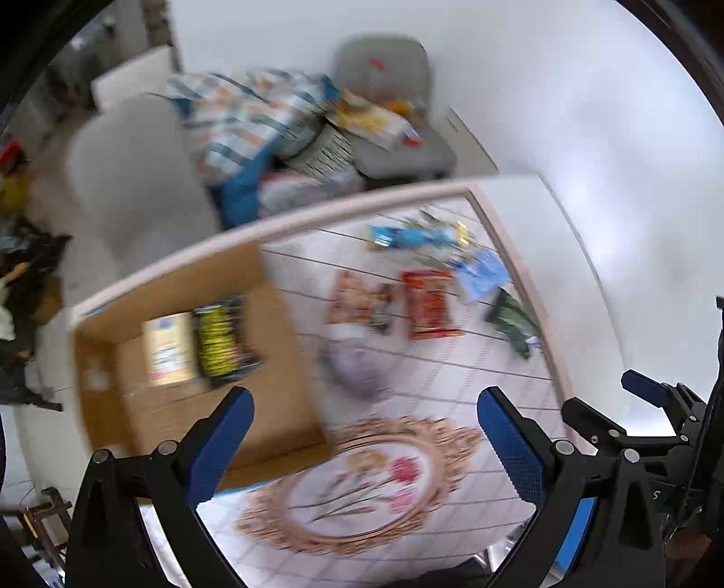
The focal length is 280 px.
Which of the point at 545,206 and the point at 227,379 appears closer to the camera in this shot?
the point at 227,379

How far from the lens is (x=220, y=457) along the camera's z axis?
0.244ft

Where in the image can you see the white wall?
(611, 136)

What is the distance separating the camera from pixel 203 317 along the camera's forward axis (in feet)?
1.148

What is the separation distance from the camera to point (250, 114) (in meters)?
0.676

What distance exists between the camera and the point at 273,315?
1.235 feet

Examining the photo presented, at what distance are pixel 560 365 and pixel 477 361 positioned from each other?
20.6 cm

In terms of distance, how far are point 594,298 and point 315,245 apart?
0.653 metres

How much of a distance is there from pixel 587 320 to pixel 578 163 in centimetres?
41.0

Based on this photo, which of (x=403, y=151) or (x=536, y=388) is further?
(x=403, y=151)

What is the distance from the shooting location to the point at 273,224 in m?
0.423

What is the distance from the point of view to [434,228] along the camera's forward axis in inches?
18.21

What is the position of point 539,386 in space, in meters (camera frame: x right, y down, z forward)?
(0.318, 0.144, 0.417)

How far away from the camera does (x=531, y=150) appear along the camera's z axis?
62.2cm

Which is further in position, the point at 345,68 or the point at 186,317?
the point at 345,68

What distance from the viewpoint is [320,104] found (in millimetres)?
754

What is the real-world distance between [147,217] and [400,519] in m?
0.957

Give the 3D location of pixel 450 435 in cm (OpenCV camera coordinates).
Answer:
(13.0, 19.3, 37.4)
